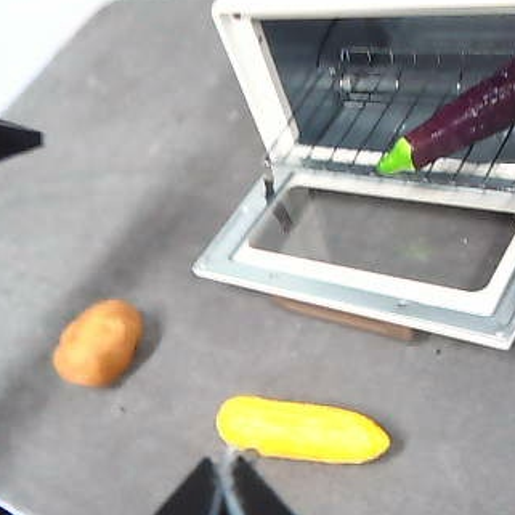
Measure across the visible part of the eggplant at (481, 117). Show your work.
Real span ≈ 3.8 cm
Endpoints: (465, 92), (491, 134)
Span in the image = √((491 − 465)² + (134 − 92)²) = 49 px
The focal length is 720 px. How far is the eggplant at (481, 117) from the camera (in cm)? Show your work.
Distance from the camera = focal length × real span / span in the image = 720 × 3.8 / 49 = 55.8 cm
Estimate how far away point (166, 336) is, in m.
0.687
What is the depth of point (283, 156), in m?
0.720
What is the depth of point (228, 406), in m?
0.564
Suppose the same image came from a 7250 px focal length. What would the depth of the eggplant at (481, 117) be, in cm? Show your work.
Distance from the camera = focal length × real span / span in the image = 7250 × 3.8 / 49 = 562.2 cm
